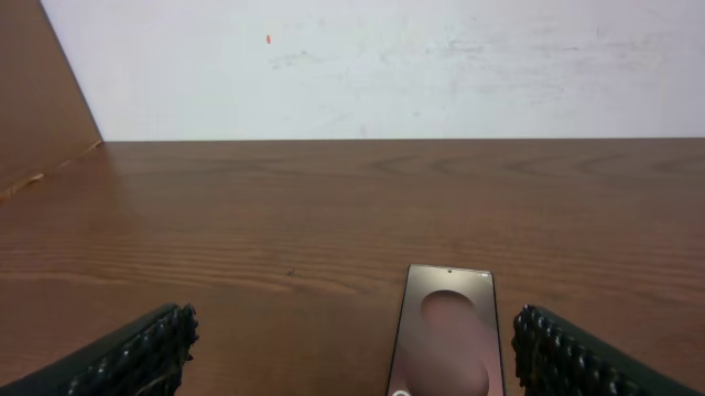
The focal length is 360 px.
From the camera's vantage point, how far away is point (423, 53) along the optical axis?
0.540 meters

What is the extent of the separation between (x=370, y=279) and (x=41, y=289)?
1.043ft

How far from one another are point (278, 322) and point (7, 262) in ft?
1.055

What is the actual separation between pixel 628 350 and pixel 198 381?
315 mm

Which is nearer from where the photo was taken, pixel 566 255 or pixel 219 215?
pixel 566 255

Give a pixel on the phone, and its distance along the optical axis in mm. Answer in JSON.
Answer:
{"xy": [447, 329], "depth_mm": 272}

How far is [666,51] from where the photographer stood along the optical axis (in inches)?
20.22

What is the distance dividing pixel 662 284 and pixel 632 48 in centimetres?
38.1

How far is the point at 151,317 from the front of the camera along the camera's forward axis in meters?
0.084

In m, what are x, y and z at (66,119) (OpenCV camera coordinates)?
(-0.483, -0.132, 0.592)

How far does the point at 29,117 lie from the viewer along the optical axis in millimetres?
534

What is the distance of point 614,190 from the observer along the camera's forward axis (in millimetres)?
443

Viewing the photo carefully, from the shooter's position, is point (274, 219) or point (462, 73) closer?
point (274, 219)

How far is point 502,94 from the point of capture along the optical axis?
0.561 meters

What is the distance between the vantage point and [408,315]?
287 millimetres

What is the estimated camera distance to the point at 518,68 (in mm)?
540

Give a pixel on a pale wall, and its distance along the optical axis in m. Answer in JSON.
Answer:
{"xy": [375, 66], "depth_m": 0.557}

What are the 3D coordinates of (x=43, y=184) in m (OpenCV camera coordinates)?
(-0.470, -0.021, 0.533)

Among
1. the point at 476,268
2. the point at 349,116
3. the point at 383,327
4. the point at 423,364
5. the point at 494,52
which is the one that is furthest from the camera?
the point at 349,116
